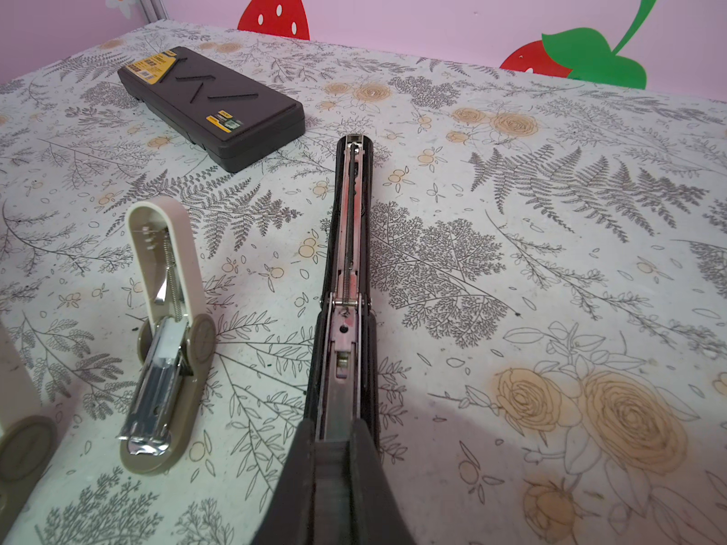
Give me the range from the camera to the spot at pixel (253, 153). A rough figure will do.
It's 0.25 m away.

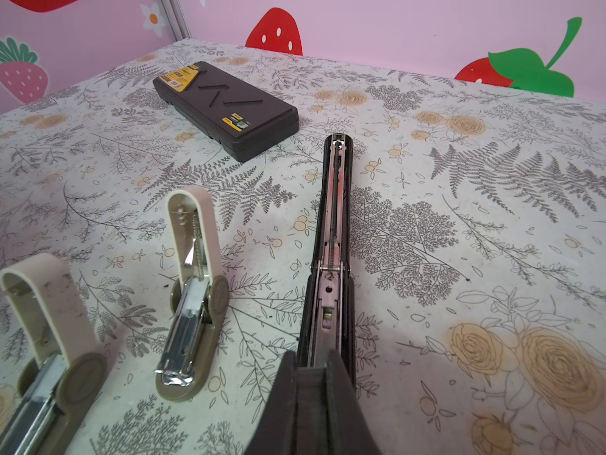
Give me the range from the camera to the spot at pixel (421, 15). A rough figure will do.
It's 0.36 m away.

